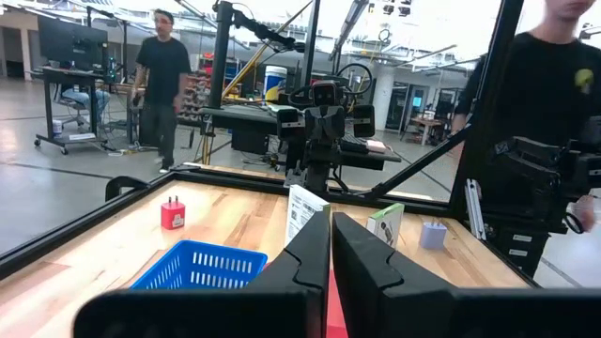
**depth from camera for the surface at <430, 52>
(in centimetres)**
354.6 centimetres

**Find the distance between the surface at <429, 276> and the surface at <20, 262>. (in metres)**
0.530 metres

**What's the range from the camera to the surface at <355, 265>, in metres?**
0.073 metres

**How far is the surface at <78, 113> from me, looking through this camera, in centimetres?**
342.4 centimetres

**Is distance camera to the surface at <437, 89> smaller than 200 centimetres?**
no

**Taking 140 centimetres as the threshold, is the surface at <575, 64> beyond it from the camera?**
no

